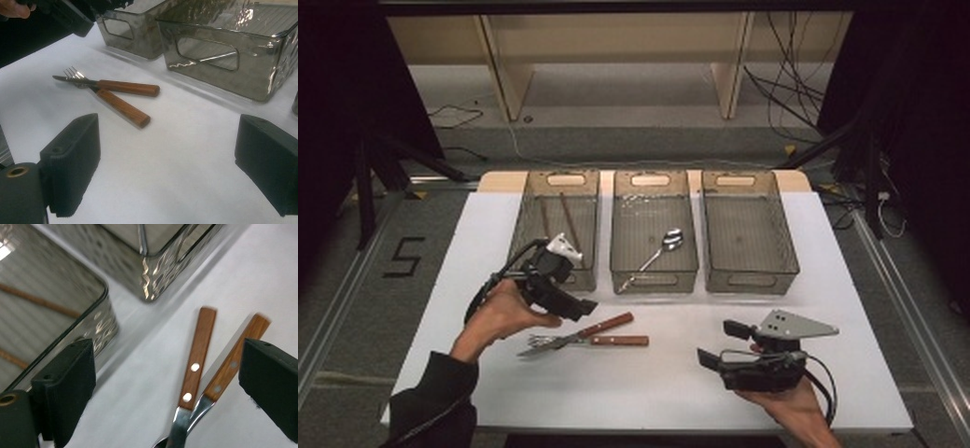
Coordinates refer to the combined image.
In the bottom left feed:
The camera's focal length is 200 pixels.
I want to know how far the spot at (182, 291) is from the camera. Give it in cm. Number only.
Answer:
21.3
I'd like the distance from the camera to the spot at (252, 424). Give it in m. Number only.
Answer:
0.176
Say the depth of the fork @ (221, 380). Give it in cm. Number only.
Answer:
17.5
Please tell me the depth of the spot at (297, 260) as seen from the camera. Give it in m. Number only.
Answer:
0.225
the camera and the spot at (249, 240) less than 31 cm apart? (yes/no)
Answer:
Yes
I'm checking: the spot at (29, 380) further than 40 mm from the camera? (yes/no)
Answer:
Yes
